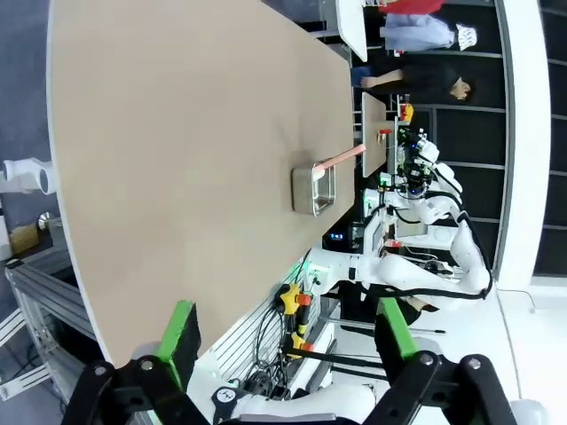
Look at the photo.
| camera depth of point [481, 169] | 4.16 m |
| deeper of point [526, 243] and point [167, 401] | Point [526, 243] |
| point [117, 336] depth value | 0.32 m |
